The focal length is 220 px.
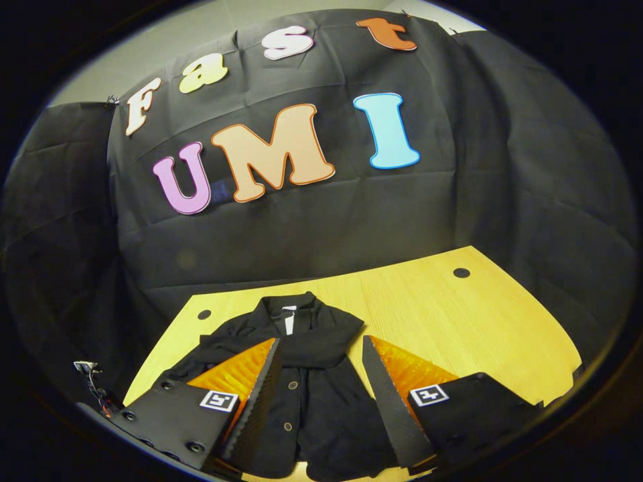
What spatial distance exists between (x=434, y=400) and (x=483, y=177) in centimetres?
80.3

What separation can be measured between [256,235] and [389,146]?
549 mm

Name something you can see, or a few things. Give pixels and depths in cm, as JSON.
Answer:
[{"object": "black jacket", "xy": [318, 394], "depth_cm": 28.1}, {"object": "small white label", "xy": [289, 324], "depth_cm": 49.0}]

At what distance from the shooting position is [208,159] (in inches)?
25.31

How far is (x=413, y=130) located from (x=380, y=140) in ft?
0.383

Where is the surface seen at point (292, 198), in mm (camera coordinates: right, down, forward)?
(-90, -155, 687)

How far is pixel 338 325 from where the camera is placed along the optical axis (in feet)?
1.458

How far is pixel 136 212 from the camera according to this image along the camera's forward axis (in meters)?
0.716

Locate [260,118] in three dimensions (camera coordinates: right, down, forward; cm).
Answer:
(-18.3, -44.9, 58.3)

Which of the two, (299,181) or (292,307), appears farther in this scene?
(299,181)

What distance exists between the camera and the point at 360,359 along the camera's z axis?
35.4 cm

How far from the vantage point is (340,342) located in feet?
1.296

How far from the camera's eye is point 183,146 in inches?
24.41

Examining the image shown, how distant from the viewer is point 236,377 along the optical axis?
0.280ft

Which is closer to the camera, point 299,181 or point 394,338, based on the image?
point 394,338

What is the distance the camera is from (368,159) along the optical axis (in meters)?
0.622

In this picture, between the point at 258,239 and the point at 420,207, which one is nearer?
the point at 420,207

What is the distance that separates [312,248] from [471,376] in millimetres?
687
